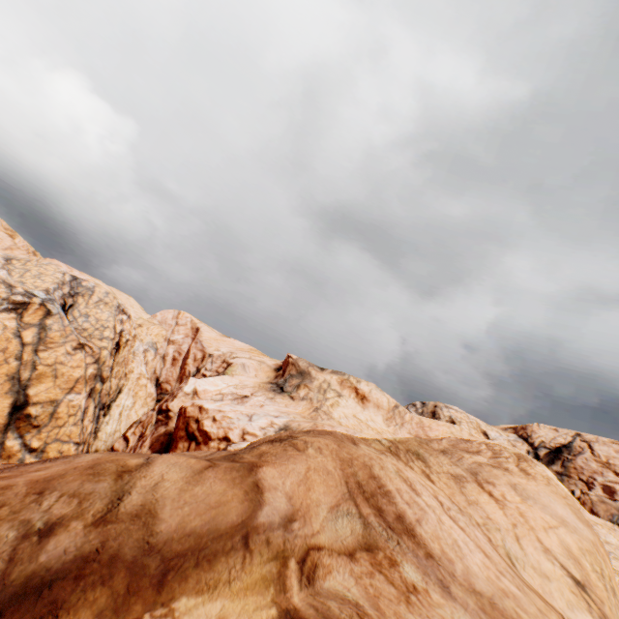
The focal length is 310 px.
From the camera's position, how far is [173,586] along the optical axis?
133 inches

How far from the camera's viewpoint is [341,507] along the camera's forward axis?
17.9ft

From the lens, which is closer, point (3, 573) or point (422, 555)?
point (3, 573)

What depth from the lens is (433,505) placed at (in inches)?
255

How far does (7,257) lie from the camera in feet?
86.0

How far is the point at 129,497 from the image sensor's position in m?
4.13

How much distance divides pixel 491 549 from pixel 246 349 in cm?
4223

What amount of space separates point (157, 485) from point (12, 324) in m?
27.7

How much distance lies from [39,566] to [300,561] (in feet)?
9.75

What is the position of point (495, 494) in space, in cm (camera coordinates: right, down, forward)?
(476, 473, 791)

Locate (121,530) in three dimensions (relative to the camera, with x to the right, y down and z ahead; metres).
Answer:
(-2.20, 2.59, 3.63)

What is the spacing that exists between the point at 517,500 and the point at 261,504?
7077mm

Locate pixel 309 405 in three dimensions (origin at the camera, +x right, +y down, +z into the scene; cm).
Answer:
(5, 1027, 3303)

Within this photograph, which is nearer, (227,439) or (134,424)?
(227,439)

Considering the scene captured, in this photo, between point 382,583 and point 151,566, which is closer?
point 151,566

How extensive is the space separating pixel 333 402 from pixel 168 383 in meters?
23.2

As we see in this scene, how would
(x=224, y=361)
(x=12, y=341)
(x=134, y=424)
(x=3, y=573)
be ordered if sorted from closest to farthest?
(x=3, y=573)
(x=12, y=341)
(x=134, y=424)
(x=224, y=361)

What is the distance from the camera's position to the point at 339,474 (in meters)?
6.29

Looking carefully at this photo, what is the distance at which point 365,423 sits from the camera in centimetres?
3297

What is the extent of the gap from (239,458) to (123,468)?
2.09 m

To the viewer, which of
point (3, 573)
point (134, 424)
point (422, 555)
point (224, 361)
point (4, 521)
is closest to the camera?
point (3, 573)

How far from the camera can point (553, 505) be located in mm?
7953

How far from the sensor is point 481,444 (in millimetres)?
10773
